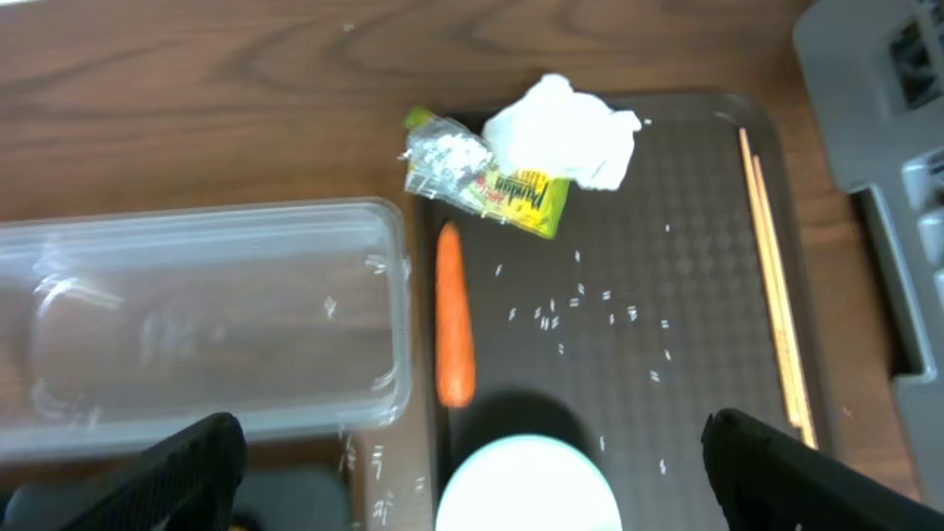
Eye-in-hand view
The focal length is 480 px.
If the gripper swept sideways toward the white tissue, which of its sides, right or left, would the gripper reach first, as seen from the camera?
left
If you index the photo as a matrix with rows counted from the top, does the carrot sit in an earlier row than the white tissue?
no
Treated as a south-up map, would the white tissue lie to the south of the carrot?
yes
